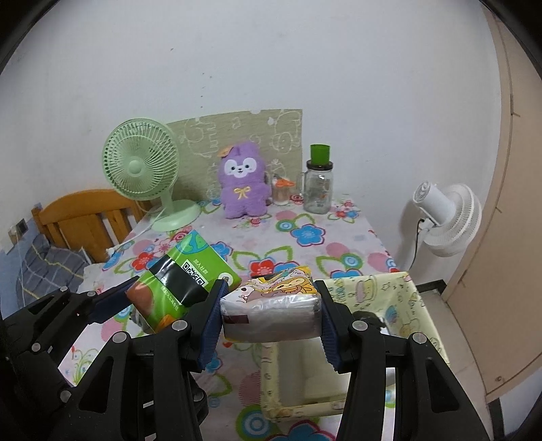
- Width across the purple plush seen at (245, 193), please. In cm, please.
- About 12.8 cm.
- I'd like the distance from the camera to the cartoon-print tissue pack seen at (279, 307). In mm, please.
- Looks like 92 mm.
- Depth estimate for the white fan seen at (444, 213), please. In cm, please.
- It's roughly 52.9 cm from the lens.
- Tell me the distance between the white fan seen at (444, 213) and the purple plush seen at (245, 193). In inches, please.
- Looks like 26.4 in.
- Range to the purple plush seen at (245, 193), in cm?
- 55.7 cm.
